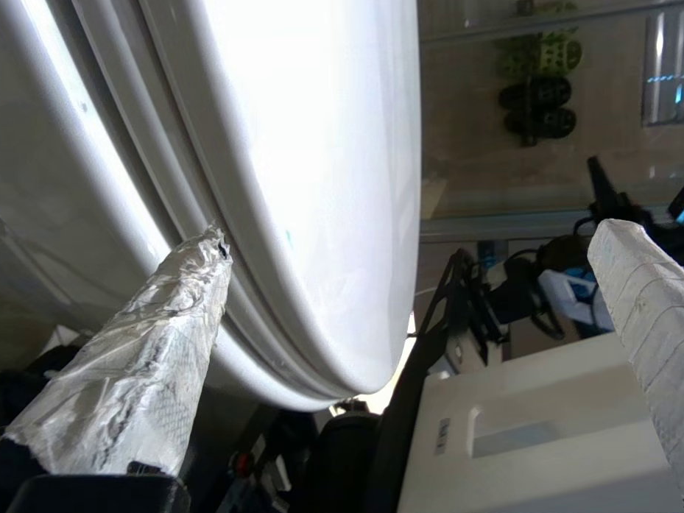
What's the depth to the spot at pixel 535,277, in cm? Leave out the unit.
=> 60.1
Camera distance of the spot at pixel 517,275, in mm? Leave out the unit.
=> 616
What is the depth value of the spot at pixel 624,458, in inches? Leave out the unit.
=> 11.9
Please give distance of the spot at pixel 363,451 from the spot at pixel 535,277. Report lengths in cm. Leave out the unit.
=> 31.2
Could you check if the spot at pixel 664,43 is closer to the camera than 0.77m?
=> no
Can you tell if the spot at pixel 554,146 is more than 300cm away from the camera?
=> no
